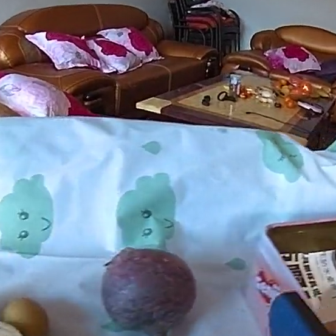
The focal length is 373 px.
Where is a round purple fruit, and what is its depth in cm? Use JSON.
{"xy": [148, 300], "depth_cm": 17.6}
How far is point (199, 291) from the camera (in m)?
0.23
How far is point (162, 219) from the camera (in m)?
0.27
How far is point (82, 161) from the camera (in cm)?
28.3
